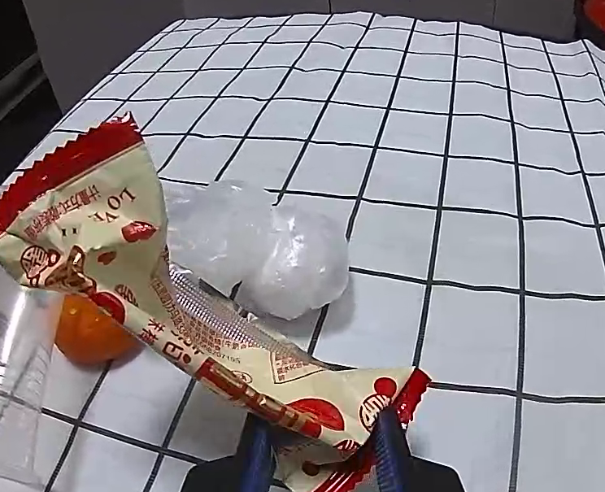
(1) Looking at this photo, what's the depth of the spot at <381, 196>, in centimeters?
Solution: 24.1 cm from the camera.
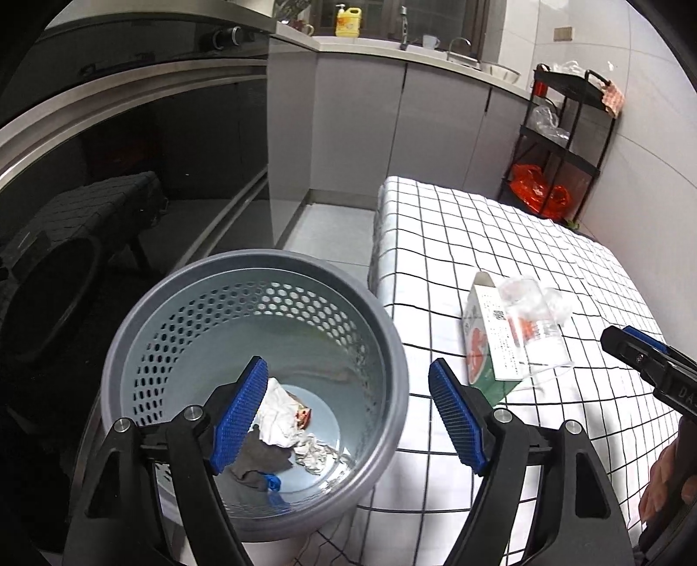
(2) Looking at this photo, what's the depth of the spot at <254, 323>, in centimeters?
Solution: 32.3 cm from the camera.
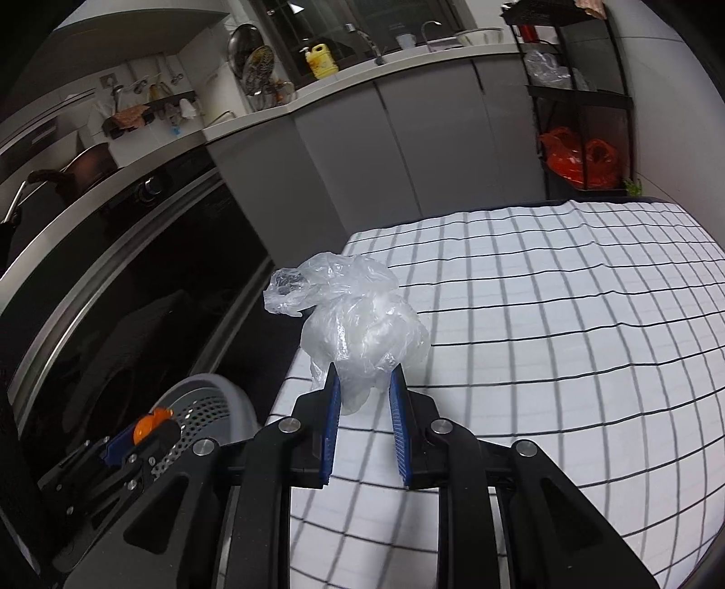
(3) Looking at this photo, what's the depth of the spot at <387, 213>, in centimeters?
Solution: 112.0 cm from the camera.
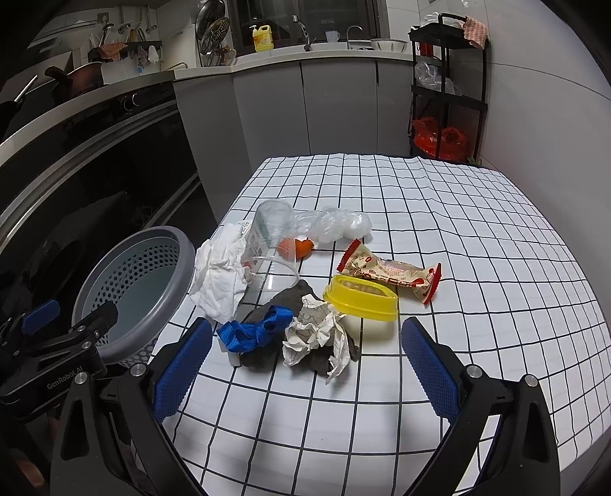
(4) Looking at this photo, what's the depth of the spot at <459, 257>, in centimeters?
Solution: 27.0 cm from the camera.
